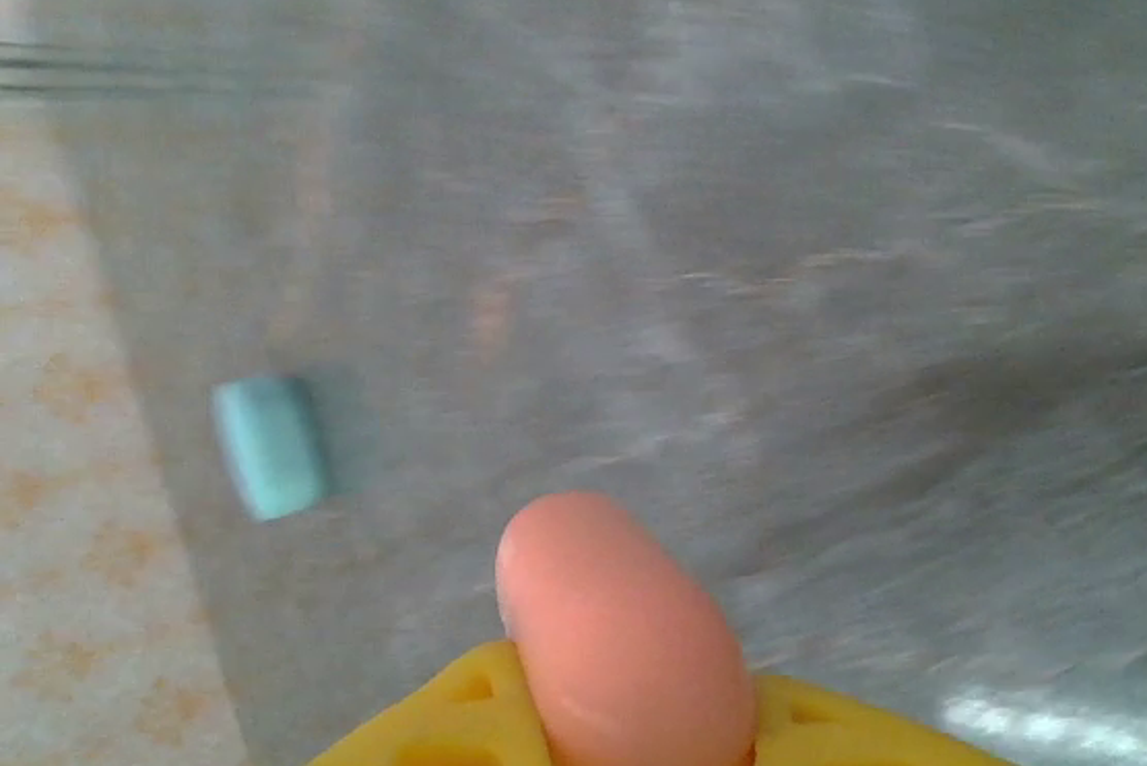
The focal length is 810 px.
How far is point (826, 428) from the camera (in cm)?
14.0
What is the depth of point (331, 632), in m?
0.386
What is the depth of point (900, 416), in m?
0.128
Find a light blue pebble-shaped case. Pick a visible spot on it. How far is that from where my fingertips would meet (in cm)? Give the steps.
Where the fingertips would meet: at (671, 707), depth ≈ 9.3 cm
Light blue pebble-shaped case: at (263, 411), depth ≈ 32.1 cm
Forward = object depth − fingertip depth = 32.1 − 9.3 = 22.8 cm
Right of the fingertips ≈ -16.3 cm
Down from the fingertips ≈ -3.2 cm
Distance = √(forward² + right² + down²) = √(22.8² + (-16.3)² + (-3.2)²) = 28.2 cm
